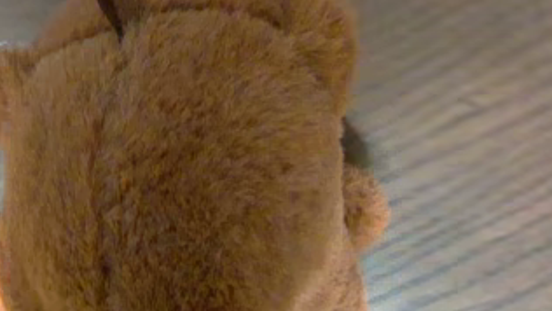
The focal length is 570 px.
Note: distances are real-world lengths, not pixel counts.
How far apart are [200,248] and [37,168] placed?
0.030 m

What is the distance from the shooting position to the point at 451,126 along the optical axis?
0.526ft

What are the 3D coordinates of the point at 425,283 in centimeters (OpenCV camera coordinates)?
(4.1, 3.7, 16.9)

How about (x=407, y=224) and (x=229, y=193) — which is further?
(x=407, y=224)

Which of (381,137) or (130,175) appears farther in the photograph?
(381,137)

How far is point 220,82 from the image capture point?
9.3cm

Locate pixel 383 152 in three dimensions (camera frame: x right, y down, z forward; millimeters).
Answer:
(28, 0, 160)

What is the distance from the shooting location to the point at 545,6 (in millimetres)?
157

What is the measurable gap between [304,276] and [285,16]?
0.156 ft

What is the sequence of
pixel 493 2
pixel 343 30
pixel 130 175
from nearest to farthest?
pixel 130 175 → pixel 343 30 → pixel 493 2

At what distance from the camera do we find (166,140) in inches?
3.40

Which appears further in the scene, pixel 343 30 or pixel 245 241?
pixel 343 30

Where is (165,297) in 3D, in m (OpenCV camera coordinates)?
(-0.016, 0.020, 0.079)

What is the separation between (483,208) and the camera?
16.6 cm

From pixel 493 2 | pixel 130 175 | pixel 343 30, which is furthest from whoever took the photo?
pixel 493 2

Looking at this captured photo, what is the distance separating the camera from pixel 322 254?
0.315 ft

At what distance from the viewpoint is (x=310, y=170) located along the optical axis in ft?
0.314

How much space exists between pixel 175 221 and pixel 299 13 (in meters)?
0.048

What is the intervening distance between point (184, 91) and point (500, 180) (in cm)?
10.7

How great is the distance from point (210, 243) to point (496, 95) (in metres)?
0.105

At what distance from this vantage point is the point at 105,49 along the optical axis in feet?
0.308

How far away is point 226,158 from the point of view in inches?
3.48

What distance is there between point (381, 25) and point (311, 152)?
6.8 cm
